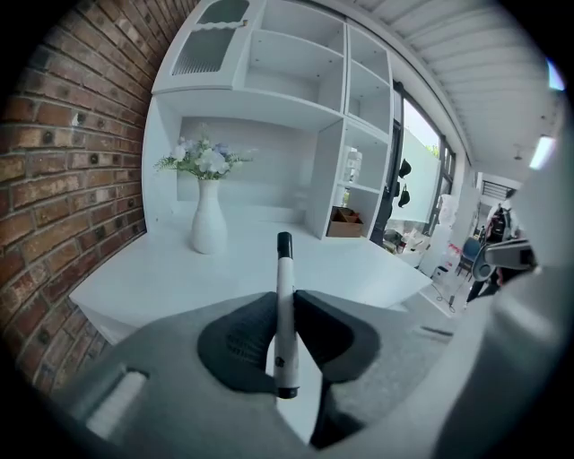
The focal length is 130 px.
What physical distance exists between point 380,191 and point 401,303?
1.645 ft

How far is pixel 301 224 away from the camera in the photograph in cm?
73.7

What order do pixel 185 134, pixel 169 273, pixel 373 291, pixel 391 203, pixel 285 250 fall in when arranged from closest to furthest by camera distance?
1. pixel 285 250
2. pixel 169 273
3. pixel 373 291
4. pixel 185 134
5. pixel 391 203

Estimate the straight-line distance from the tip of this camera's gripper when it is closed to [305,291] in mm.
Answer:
13

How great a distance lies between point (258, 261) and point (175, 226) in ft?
1.344

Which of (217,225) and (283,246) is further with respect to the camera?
(217,225)

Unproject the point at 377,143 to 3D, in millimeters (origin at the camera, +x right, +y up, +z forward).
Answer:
(438, 398, 523)

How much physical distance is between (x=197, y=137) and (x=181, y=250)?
57.9 centimetres

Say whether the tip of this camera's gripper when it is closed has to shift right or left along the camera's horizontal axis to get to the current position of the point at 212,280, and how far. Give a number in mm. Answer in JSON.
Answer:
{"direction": "left", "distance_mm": 168}

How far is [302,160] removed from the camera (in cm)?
74.2

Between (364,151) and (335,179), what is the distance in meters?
0.368

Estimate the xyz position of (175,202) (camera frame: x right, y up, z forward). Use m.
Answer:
(-0.561, 0.121, 0.564)

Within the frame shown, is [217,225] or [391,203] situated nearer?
[217,225]

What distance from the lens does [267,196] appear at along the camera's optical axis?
76.1cm

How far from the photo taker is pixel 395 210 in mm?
1589

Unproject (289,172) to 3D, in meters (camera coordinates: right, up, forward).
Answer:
(0.015, 0.309, 0.747)

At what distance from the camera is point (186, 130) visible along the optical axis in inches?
19.92

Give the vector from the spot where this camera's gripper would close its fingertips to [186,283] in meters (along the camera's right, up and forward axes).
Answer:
(-0.215, -0.066, 0.119)

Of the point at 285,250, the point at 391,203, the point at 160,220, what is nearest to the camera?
the point at 285,250

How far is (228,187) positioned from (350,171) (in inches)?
24.14

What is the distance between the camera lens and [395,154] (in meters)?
1.221

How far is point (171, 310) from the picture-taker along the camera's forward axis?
16.5 centimetres

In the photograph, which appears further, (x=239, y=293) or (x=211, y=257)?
(x=211, y=257)

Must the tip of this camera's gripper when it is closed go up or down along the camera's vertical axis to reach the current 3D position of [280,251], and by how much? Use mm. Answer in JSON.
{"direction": "up", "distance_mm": 27}

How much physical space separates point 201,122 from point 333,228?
82.8cm

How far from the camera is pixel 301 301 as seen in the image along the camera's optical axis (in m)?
0.092

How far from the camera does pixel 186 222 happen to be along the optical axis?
517 millimetres
